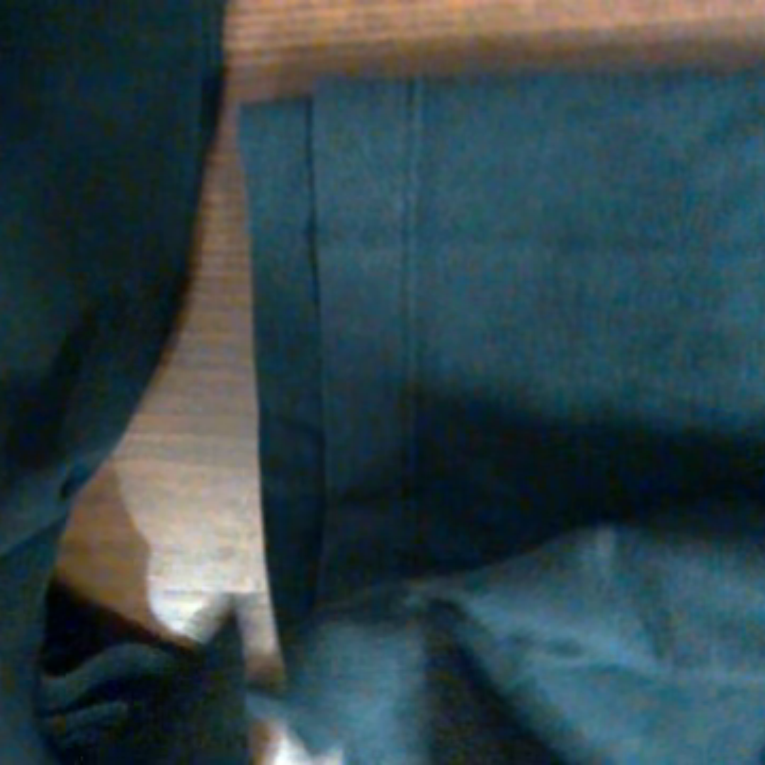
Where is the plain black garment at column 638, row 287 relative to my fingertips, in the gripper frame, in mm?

right by 71, then up by 21, then forward by 84

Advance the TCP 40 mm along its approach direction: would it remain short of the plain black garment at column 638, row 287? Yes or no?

yes

